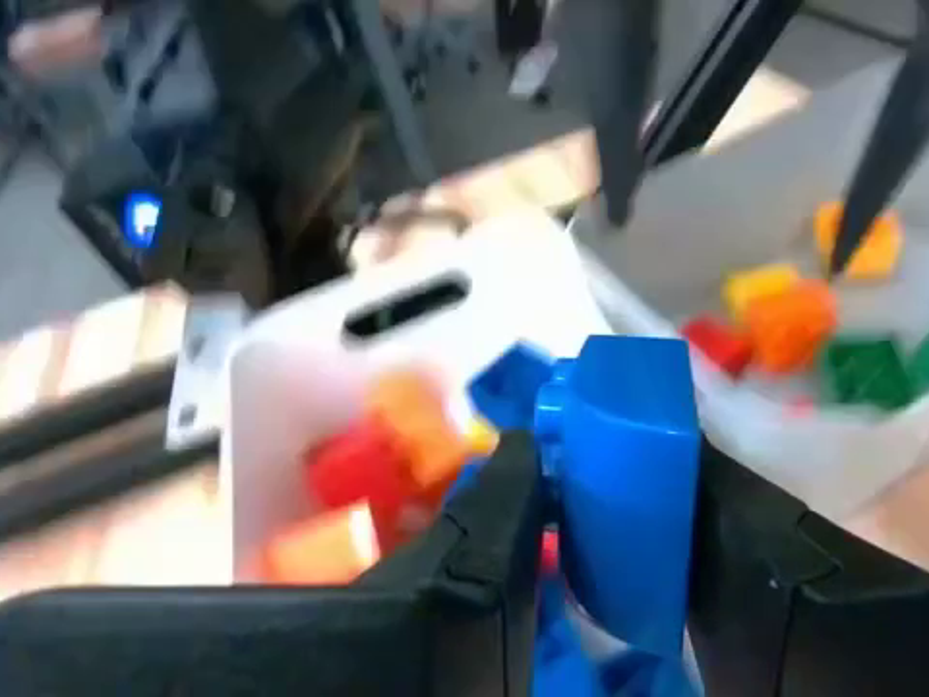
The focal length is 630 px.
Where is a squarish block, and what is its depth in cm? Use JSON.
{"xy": [790, 318], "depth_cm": 26.6}
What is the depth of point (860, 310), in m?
0.29
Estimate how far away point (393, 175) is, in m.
2.20
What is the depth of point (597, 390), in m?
0.09
